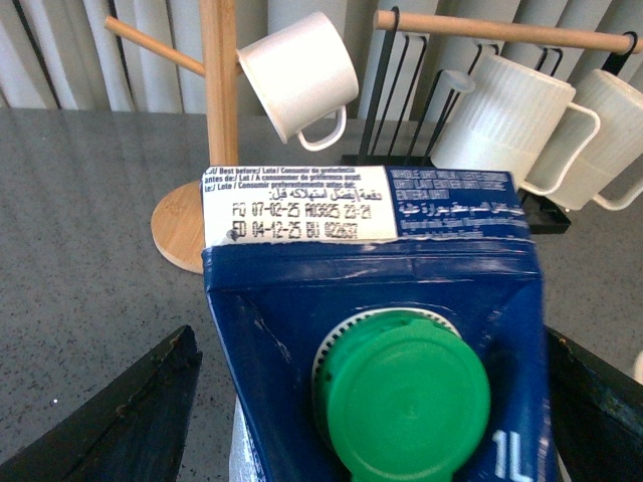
Find the distance between point 355,405 and the camera. -> 6.3 centimetres
Find the distance between point 166,32 and the camera. -> 44.1 centimetres
Find the distance between point 615,52 and the camera. -> 35.4 centimetres
